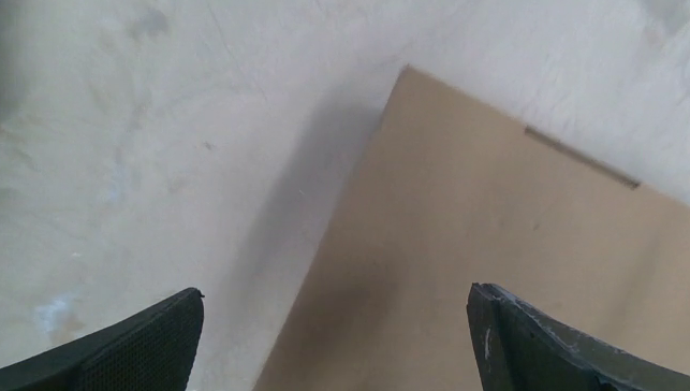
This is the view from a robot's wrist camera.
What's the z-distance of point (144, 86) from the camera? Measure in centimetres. About 25.8cm
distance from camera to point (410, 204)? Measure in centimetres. About 19.0cm
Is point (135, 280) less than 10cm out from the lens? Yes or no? No
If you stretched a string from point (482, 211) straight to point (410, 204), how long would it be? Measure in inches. About 1.2in
